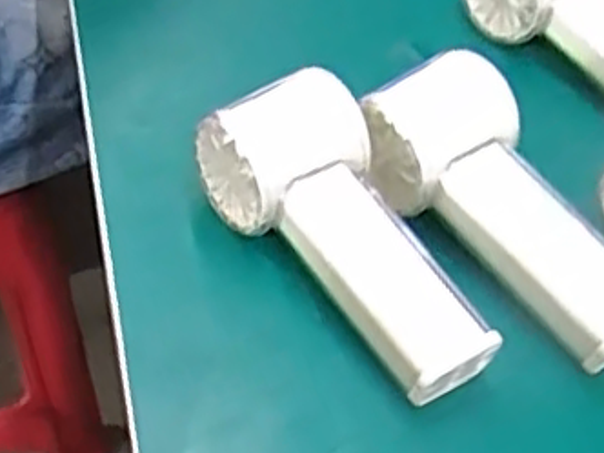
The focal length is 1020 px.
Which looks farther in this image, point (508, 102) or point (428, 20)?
point (428, 20)

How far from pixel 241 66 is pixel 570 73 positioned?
170mm

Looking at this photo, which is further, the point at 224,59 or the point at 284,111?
the point at 224,59

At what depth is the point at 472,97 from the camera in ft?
1.492

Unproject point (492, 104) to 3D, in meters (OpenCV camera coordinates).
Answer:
(0.080, -0.051, 0.454)

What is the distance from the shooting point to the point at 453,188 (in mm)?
450

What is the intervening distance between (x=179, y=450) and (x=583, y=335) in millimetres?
168

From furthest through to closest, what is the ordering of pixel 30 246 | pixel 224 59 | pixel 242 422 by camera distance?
1. pixel 30 246
2. pixel 224 59
3. pixel 242 422

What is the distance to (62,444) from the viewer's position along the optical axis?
3.550 feet

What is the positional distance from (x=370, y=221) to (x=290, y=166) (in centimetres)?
4.0

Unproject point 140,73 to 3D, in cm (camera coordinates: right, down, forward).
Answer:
(-8.6, -8.2, 54.7)

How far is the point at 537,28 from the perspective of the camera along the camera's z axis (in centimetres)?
54.4

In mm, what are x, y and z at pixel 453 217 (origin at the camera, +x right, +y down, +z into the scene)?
(65, -3, 453)

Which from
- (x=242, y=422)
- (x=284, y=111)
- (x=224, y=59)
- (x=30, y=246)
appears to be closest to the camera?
(x=242, y=422)

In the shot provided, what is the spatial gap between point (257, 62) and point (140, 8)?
0.237 ft

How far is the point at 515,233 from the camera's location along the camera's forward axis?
0.439 m

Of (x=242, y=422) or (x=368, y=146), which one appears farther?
(x=368, y=146)

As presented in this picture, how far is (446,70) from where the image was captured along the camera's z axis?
1.520ft

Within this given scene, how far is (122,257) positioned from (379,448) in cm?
14.5

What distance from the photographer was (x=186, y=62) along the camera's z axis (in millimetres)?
558

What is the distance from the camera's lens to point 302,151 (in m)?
0.433

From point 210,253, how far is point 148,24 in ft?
0.549

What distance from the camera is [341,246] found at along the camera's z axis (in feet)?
1.387
